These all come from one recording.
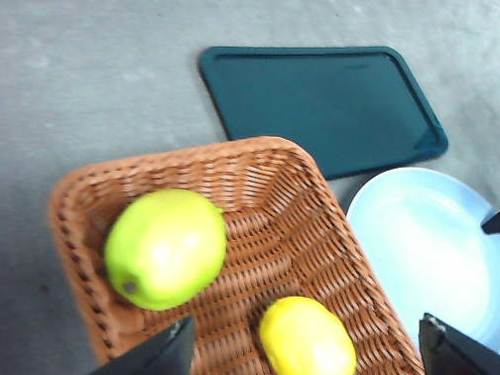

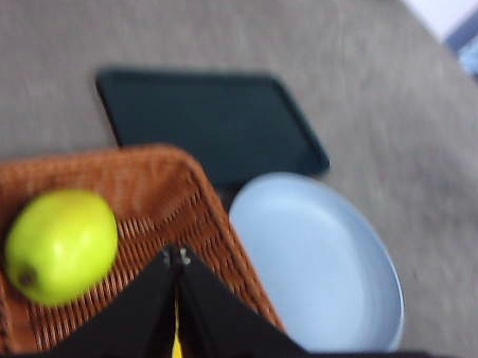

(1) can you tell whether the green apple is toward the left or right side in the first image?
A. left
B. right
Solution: A
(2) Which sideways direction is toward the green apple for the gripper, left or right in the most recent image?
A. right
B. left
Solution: B
